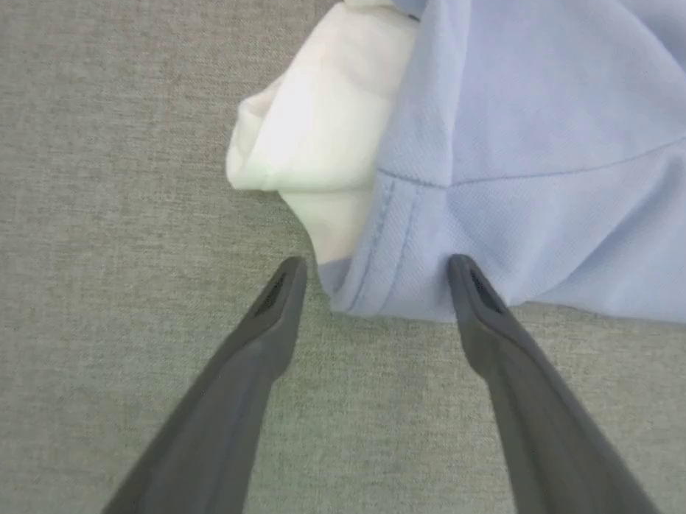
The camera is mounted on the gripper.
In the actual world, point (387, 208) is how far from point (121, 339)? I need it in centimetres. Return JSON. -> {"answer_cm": 10.1}
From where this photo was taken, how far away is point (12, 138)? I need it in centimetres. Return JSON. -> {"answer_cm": 12.8}
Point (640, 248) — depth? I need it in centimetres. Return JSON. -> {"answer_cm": 12.1}
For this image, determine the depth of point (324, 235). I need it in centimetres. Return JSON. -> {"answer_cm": 12.0}
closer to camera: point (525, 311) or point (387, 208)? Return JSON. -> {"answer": "point (387, 208)"}
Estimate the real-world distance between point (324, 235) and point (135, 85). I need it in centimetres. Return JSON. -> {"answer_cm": 8.8}
